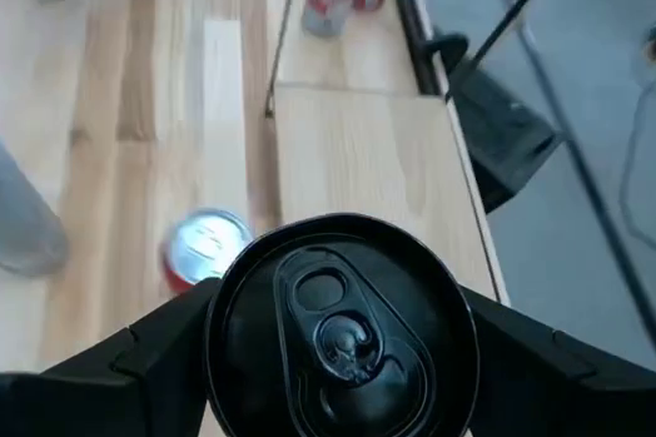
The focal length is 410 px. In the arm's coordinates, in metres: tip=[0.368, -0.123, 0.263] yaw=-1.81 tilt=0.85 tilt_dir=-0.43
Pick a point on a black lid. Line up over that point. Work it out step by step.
Black lid: at (342, 344)
Going straight down, the gripper lands at: (329, 296)
Error right in the picture ~ -0.005 m (measured parallel to the ground, though from here the point appears right of the landing spot)
Error up in the picture ~ -0.018 m
Picture right, in the arm's axes = (cos(yaw), sin(yaw)) = (cos(-1.81), sin(-1.81)) = (-0.237, -0.972)
Picture up, in the arm's axes = (-sin(yaw), cos(yaw)) = (0.972, -0.237)
Move = error right * picture right + error up * picture up = -0.005 * (-0.237, -0.972) + (-0.018) * (0.972, -0.237) = (-0.016, 0.009) m
Goal = tip + move = (0.368, -0.123) + (-0.016, 0.009) = (0.352, -0.114) m
Length of the move = sqrt((-0.016)**2 + 0.009**2) = 0.018 m
Lined up already (within 0.02 m)? 0.018 < 0.02, so yes
